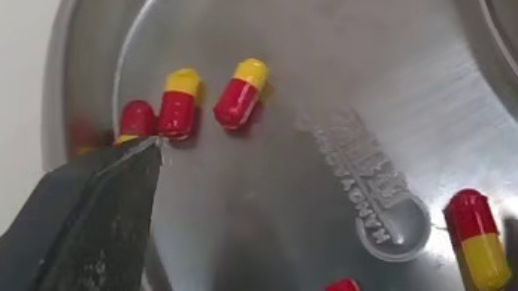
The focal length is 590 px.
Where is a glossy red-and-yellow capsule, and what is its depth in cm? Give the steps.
Location: (239, 100)
Opposite edges: (224, 126), (260, 61)
Size in pixels = √((260 - 224)² + (126 - 61)²) = 74 px
Real size ≈ 1.8 cm
Depth = focal length · real size / size in pixels = 590 · 1.8 / 74 = 14.4 cm
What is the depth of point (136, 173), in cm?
8.8
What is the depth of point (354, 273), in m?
0.12
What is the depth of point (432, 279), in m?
0.12
